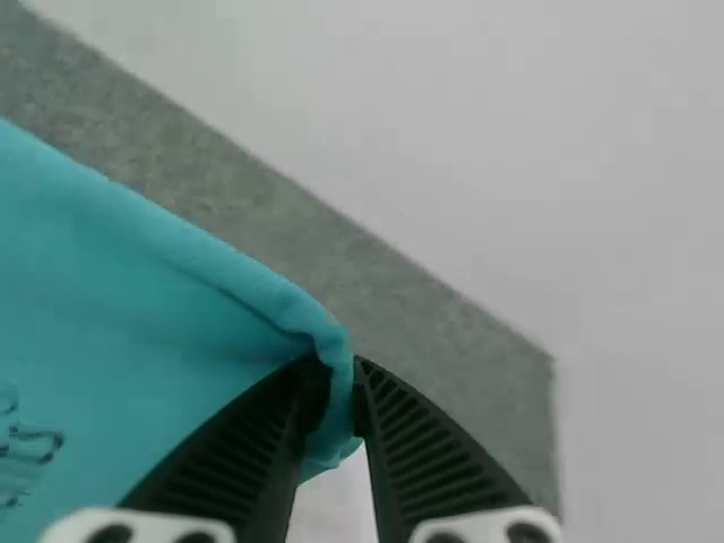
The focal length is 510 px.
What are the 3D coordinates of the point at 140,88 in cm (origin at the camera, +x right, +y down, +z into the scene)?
(-21.4, -17.0, 47.3)

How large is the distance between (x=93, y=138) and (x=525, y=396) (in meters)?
0.53

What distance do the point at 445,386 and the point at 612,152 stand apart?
0.28 m

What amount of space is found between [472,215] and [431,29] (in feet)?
0.67

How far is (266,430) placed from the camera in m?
0.10

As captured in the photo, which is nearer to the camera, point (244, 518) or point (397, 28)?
point (244, 518)

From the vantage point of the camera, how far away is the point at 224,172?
487mm

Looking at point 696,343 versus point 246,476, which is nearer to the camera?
point 246,476

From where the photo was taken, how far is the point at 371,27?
0.42 metres

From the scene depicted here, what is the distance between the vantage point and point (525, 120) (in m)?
0.47

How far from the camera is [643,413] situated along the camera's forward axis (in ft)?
2.01

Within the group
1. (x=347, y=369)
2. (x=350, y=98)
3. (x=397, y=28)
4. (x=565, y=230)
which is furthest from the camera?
(x=565, y=230)

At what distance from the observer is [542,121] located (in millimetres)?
464

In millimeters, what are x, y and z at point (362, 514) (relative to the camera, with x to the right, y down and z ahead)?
(-8, 194, 411)

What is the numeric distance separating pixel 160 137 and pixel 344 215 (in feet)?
0.66

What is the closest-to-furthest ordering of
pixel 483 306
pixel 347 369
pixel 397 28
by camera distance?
pixel 347 369
pixel 397 28
pixel 483 306

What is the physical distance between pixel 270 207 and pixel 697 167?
1.312ft

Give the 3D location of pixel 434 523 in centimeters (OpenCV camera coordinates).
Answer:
(0.9, 3.7, 7.6)

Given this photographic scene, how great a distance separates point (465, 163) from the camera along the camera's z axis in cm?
50.8

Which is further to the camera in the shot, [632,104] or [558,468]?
[558,468]

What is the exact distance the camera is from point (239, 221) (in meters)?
0.47

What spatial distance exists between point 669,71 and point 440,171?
0.21 meters

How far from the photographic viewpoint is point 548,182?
50.8cm
